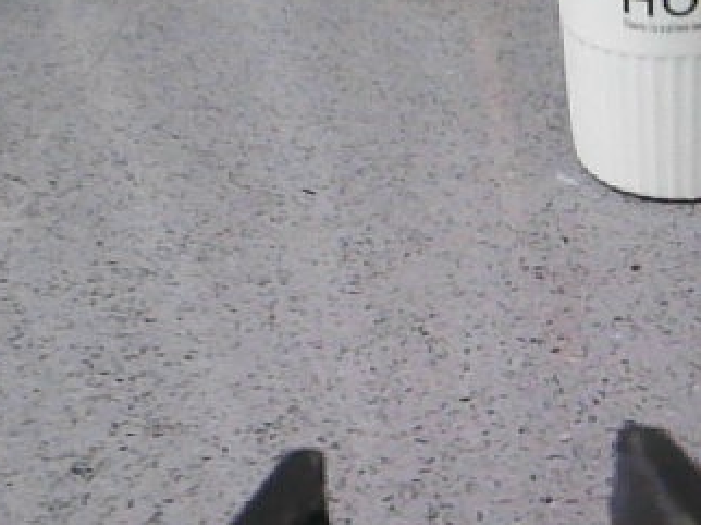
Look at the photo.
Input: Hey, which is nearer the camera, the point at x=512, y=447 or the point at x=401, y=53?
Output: That's the point at x=512, y=447.
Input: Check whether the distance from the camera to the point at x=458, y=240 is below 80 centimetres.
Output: Yes.
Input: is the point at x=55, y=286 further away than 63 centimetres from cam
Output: No.
